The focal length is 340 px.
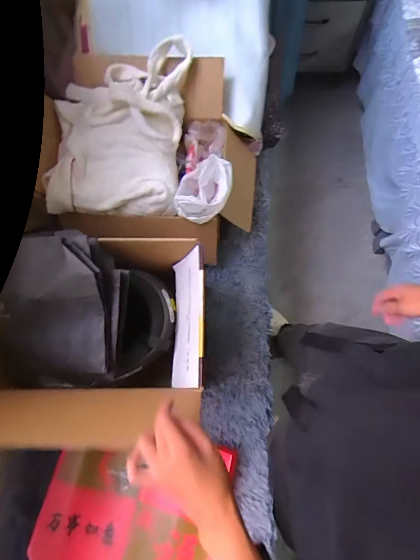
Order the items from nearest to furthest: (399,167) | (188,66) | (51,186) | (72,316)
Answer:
1. (72,316)
2. (51,186)
3. (188,66)
4. (399,167)

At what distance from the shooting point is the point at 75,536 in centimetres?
70.9

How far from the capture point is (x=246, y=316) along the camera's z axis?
34.50 inches

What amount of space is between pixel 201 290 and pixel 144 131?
40.6 cm

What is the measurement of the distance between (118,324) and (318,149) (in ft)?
4.490

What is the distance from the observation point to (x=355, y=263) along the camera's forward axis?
1.551 m

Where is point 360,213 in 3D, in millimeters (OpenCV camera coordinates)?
(709, -315, 1584)

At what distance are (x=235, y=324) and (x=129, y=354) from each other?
12.82 inches

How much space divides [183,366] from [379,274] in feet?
3.992

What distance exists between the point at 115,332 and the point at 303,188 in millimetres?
1260

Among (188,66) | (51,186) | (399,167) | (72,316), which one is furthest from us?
(399,167)

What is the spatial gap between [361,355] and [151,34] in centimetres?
101.1

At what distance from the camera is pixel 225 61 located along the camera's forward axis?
2.742 ft

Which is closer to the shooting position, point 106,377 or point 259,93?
point 106,377

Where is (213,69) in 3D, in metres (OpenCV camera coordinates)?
(0.008, -0.522, 0.835)

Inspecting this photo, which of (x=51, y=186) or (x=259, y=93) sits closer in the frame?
(x=51, y=186)

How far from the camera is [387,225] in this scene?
4.075 ft

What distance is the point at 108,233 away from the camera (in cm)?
81.5

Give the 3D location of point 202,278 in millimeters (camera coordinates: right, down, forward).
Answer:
(-13, -3, 617)

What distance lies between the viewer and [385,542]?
0.203 m

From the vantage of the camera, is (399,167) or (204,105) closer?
(204,105)

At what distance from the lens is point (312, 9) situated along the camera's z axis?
4.764 feet

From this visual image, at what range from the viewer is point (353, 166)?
5.196ft
